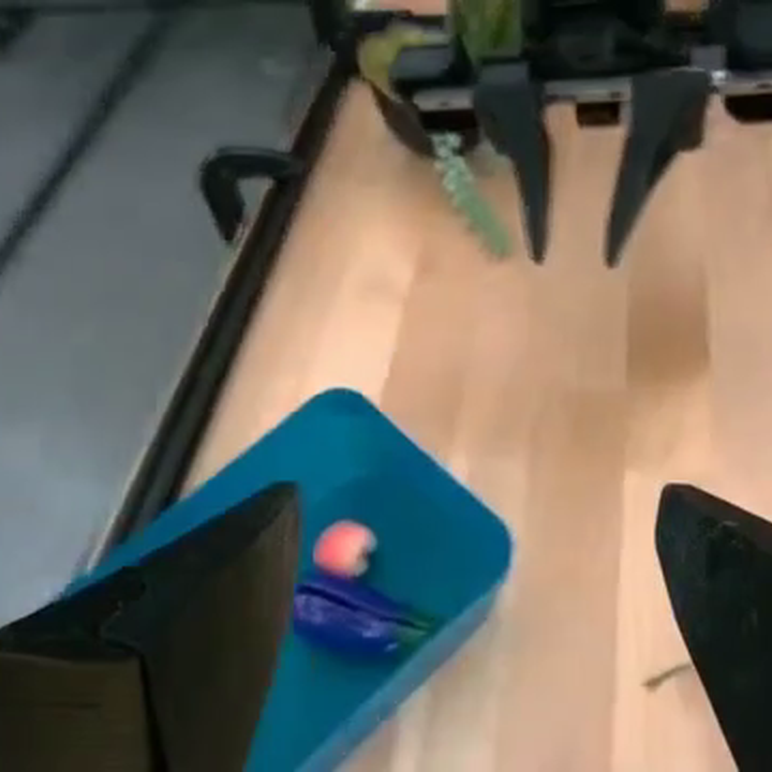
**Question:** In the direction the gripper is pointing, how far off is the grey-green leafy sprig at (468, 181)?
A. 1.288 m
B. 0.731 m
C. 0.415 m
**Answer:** C.

